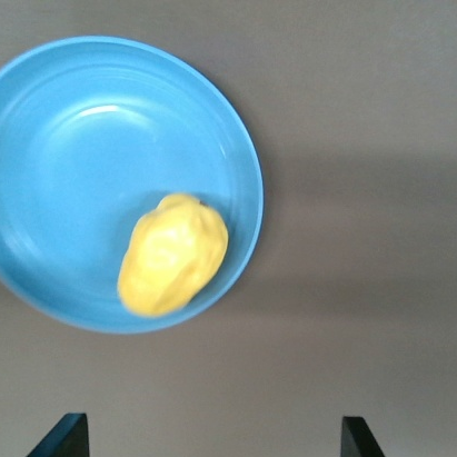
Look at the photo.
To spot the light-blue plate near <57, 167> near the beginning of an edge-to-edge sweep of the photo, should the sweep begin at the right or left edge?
left
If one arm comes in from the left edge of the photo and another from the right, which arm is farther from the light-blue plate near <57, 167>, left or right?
right
